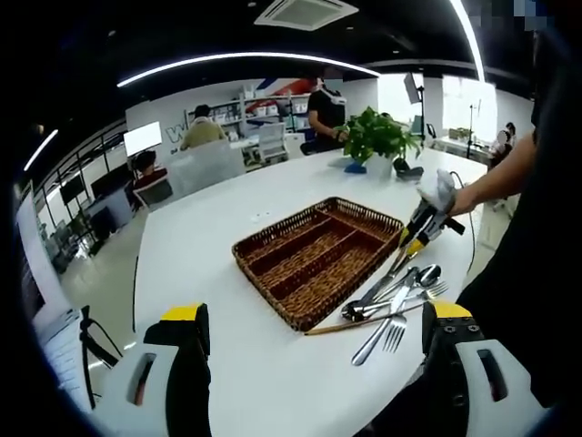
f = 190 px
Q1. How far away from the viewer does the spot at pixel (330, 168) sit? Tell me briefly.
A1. Maybe 1037 mm.

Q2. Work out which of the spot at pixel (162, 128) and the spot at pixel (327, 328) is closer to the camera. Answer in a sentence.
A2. The spot at pixel (327, 328) sits closer.

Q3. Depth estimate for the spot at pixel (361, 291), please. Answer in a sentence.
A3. Its depth is about 350 mm.

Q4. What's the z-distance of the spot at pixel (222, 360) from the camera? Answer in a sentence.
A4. It's 246 mm away.

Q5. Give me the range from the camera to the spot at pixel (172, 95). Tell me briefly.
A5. Depth: 3112 mm.

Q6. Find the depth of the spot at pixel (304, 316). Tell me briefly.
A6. Looks like 282 mm.

